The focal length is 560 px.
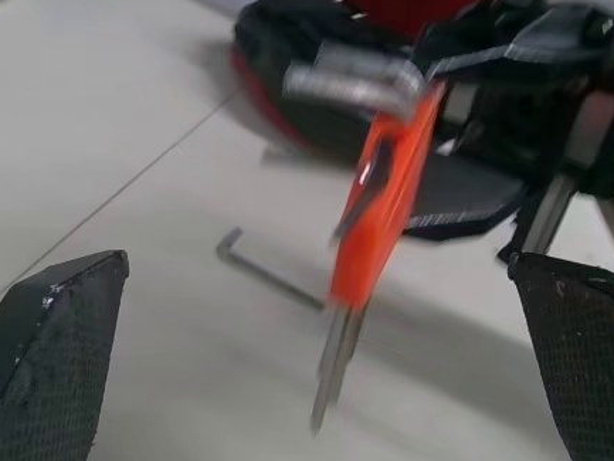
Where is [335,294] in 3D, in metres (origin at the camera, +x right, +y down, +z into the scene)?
(0.005, 0.011, 0.093)

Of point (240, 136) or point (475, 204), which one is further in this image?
point (240, 136)

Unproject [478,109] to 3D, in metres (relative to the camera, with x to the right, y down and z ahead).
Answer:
(0.049, -0.035, 0.164)

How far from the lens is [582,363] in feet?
0.27

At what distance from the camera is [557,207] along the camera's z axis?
0.17 metres

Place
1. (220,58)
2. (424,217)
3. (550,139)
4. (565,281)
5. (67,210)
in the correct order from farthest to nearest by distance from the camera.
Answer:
(220,58) → (67,210) → (550,139) → (424,217) → (565,281)

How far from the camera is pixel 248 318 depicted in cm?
27.7

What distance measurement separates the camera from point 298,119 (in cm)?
45.6

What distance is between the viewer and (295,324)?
0.941ft

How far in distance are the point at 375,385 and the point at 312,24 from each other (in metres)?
0.32

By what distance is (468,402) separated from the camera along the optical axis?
290 millimetres

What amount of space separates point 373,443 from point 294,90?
195mm

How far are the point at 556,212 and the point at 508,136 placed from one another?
1.06 inches

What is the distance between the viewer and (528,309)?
0.316ft

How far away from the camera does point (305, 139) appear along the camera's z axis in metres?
0.46

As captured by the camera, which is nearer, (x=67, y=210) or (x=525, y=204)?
(x=525, y=204)

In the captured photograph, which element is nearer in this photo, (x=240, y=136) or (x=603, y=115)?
(x=603, y=115)

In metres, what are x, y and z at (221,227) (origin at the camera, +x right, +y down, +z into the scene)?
(-0.050, -0.002, 0.328)

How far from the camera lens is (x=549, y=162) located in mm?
162

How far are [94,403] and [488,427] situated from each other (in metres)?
0.24

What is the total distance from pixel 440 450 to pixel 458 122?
0.521 ft

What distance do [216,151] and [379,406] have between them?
22.0cm

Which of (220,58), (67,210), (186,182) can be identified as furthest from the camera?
(220,58)
